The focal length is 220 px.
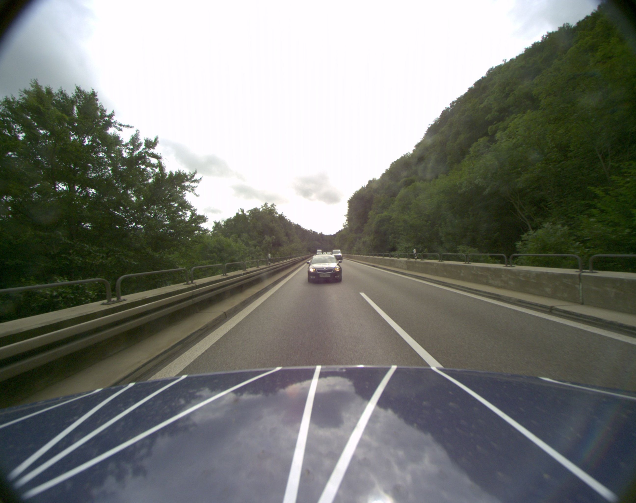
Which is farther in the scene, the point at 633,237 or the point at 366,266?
the point at 366,266

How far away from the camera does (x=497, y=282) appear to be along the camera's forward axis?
7.30m

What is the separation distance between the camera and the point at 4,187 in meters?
6.92

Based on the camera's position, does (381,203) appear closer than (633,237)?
No

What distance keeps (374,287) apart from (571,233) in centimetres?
1105

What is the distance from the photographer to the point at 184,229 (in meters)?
13.4

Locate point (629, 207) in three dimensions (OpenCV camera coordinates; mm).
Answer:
(13071, -1959, 9405)

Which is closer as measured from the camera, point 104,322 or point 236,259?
point 104,322

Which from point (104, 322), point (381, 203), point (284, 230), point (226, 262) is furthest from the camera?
point (284, 230)

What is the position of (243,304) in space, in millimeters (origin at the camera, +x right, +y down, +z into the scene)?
(-2343, 1567, 6926)

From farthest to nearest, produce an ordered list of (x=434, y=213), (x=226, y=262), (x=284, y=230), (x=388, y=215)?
(x=284, y=230)
(x=388, y=215)
(x=226, y=262)
(x=434, y=213)

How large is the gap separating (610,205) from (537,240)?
265 cm

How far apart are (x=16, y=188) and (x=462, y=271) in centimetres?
1510

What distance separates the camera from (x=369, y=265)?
78.2ft

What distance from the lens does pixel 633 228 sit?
8404 mm

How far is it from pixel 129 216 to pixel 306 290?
839cm

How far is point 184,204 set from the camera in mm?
12002

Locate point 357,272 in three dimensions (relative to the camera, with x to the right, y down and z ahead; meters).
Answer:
(3.09, 1.45, 17.93)

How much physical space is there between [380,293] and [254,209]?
2767 inches

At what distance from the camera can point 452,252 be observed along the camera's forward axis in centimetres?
1875

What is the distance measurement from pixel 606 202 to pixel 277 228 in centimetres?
6367

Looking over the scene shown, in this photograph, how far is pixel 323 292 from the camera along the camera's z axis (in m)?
9.25

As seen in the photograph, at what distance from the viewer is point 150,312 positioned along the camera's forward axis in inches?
158
